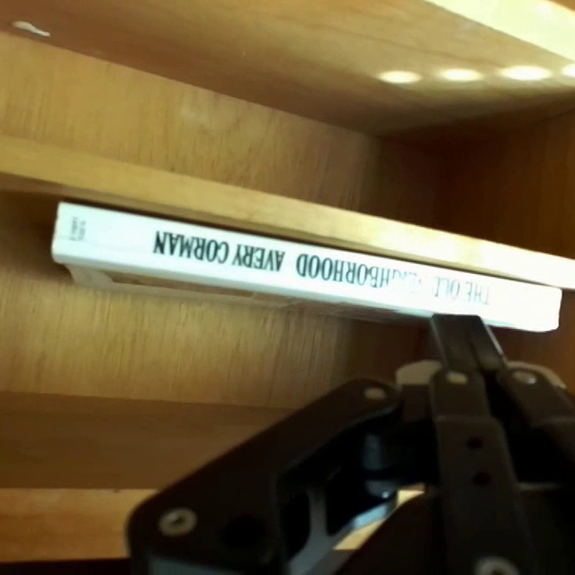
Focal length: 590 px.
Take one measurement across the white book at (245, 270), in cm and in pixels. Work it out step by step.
Actual span ≈ 17.9 cm
Endpoints: (53, 240), (557, 320)
Span in the image = √((557 − 53)² + (320 − 240)²) = 510 px
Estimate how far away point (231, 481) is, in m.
0.094
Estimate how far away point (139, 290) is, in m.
0.283
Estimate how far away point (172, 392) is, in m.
0.295
